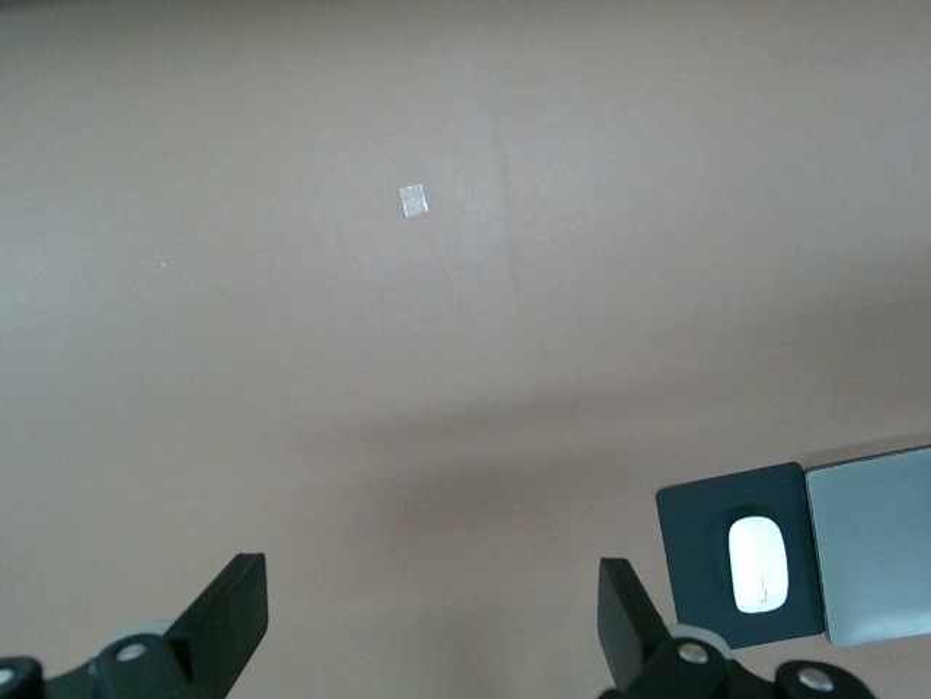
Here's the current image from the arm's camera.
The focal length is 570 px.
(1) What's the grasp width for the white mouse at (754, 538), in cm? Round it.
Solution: ~6 cm
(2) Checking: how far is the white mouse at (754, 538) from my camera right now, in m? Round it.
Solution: ~0.62 m
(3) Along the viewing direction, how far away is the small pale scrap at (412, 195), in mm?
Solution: ~590 mm
